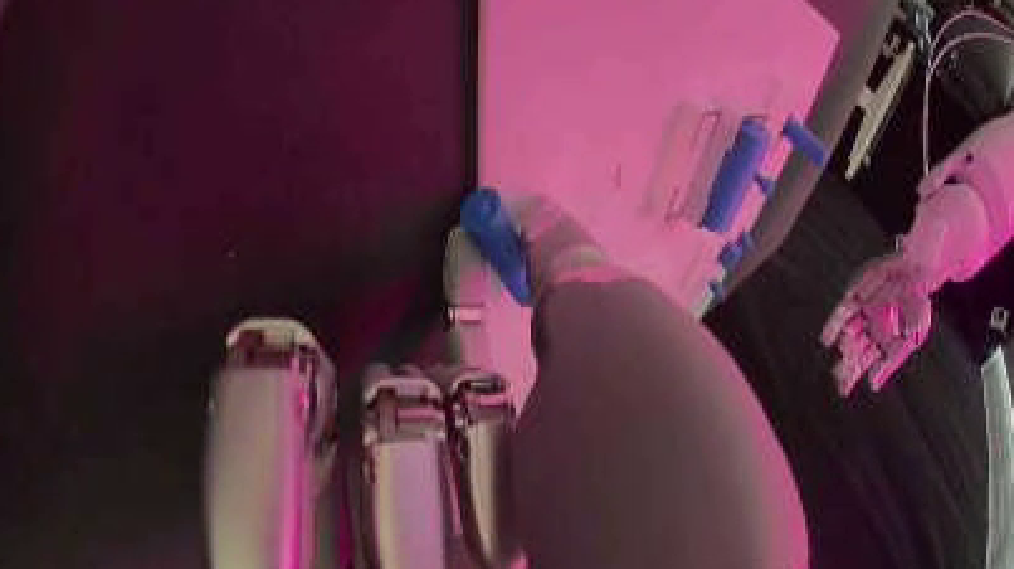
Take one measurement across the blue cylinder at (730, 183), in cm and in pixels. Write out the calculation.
Physical size: about 6.2 cm
Opposite edges: (709, 227), (761, 123)
Apparent size = sqrt((761 - 709)^2 + (227 - 123)^2) = 116 px
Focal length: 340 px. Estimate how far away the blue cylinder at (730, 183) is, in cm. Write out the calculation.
Distance from the camera = focal length * physical size / apparent size = 340 * 6.2 / 116 = 18.2 cm
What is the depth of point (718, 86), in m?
0.152
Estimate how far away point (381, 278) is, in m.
0.113
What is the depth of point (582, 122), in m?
0.120
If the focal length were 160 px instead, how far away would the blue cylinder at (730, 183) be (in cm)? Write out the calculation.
Distance from the camera = focal length * physical size / apparent size = 160 * 6.2 / 116 = 8.6 cm
